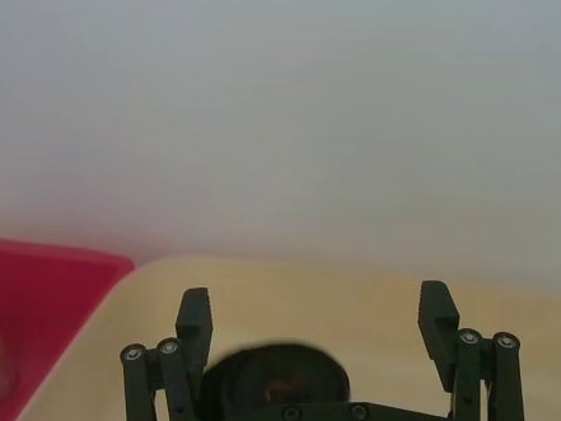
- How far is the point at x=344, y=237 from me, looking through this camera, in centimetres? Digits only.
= 39.0
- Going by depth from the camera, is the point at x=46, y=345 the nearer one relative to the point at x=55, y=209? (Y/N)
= Y
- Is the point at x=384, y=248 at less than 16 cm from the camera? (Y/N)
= N
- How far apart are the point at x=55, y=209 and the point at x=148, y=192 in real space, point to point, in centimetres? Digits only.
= 10.7
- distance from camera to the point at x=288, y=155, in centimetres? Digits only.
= 36.3
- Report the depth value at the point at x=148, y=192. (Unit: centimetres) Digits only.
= 42.5
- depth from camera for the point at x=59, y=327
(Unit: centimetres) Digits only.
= 40.4
